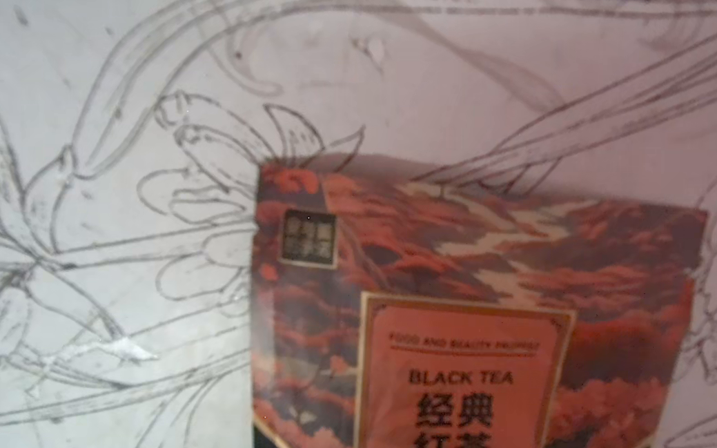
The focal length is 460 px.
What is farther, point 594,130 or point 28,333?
point 28,333

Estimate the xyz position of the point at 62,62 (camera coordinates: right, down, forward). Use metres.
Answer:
(-0.048, -0.025, 0.087)

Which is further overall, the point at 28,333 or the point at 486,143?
the point at 28,333

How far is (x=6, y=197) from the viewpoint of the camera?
0.096 meters

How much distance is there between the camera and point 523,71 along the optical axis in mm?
74

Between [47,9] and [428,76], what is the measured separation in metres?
0.063

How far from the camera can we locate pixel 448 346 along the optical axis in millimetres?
82

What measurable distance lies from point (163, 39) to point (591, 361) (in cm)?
9.1

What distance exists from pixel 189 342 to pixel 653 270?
8.9 cm

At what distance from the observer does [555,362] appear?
8.1cm

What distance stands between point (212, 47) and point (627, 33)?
0.220 ft

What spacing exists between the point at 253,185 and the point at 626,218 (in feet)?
0.215

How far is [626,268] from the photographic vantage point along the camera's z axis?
76 millimetres

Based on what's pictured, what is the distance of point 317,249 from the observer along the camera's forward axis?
0.083 m

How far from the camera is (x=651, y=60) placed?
6.9cm

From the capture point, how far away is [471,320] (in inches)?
3.17

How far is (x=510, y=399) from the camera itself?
0.273ft

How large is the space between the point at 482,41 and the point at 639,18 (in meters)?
0.025

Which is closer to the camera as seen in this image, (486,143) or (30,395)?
(486,143)

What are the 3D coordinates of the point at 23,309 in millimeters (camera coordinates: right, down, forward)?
(-64, 16, 101)

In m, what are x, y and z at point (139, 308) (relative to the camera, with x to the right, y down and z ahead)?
(-0.041, 0.015, 0.096)
